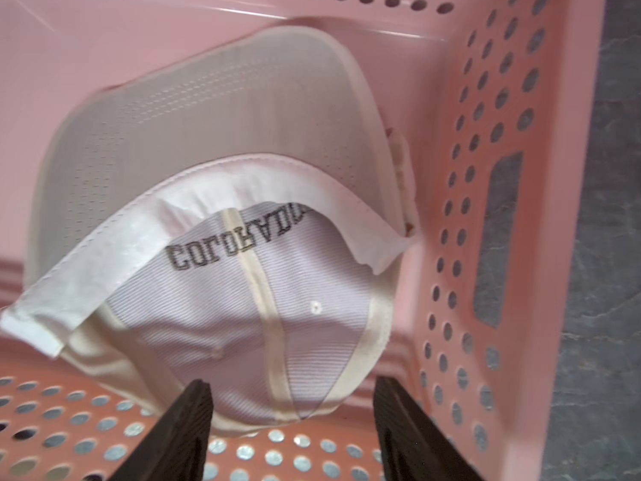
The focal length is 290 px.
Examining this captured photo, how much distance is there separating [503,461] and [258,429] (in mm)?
106

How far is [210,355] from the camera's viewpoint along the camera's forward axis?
0.17m

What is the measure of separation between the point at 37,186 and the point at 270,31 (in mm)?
151

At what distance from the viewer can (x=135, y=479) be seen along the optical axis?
5.8 centimetres

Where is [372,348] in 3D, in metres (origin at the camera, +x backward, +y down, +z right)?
(-0.156, 0.052, 0.026)

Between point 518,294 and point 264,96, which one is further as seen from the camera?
point 264,96

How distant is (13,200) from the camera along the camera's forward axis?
0.17m

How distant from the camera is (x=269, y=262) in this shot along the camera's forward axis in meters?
0.18

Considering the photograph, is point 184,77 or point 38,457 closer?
point 38,457

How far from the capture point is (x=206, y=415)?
90 millimetres

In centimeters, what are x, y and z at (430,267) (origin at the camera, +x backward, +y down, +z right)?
(-18.1, 1.4, 6.4)

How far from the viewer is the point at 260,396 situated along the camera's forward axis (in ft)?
0.49

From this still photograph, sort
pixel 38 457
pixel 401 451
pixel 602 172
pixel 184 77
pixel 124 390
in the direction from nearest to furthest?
pixel 401 451 < pixel 38 457 < pixel 124 390 < pixel 184 77 < pixel 602 172

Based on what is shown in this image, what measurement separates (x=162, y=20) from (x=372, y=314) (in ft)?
0.70

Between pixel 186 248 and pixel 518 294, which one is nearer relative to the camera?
pixel 518 294

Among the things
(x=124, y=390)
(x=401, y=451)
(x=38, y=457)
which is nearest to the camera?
(x=401, y=451)

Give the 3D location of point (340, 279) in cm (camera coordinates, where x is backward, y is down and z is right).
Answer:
(-16.7, 2.0, 1.0)

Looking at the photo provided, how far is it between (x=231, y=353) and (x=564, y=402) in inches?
8.21

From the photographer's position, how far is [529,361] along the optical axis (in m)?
0.11

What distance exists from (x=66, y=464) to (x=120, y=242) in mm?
95

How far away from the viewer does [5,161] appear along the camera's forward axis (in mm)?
166

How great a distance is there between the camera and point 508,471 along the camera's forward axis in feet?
0.36

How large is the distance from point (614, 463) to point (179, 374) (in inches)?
10.65
